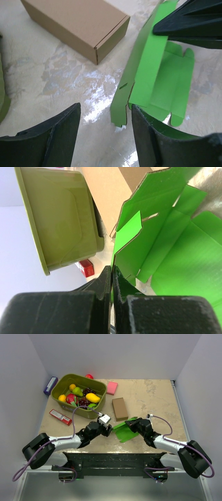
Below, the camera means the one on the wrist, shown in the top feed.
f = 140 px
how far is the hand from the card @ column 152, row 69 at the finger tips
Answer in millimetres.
69 millimetres
